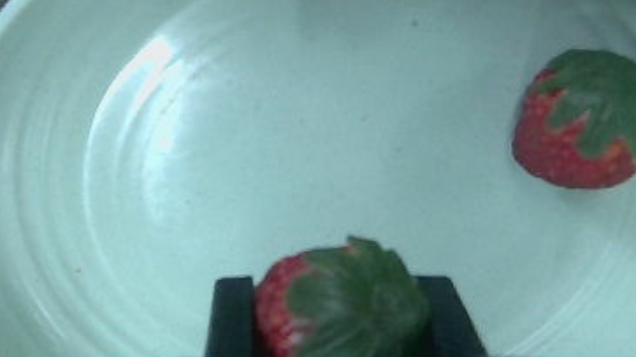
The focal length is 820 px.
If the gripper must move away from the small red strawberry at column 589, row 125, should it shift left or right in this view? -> Left.
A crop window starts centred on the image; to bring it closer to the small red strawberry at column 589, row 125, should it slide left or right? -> Right.
